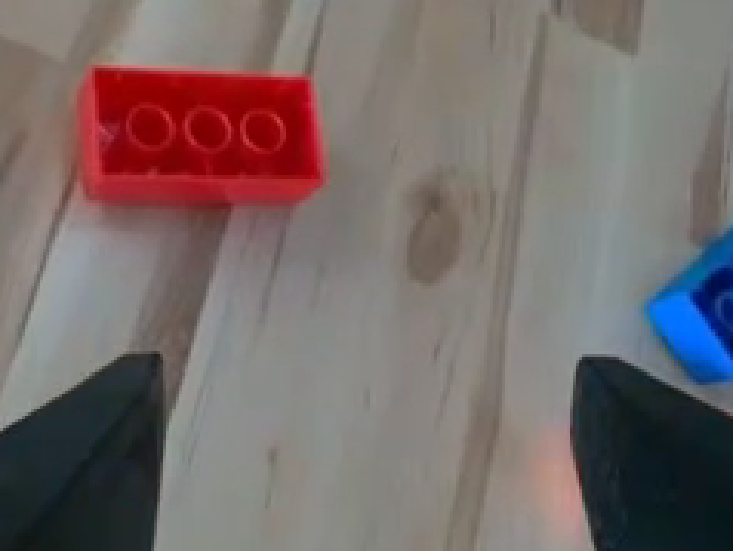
Of the pair the blue block at 728,306 and the red block at 201,136, the one farther out is the blue block.
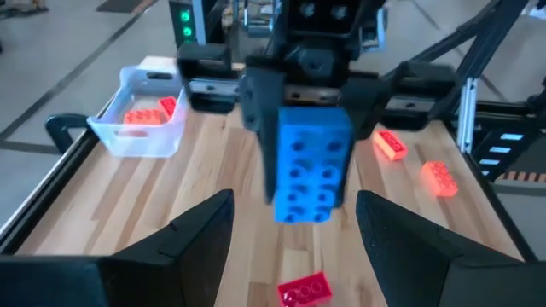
Of the pair the orange brick at 435,171 and the blue block, the one farther out is the orange brick.
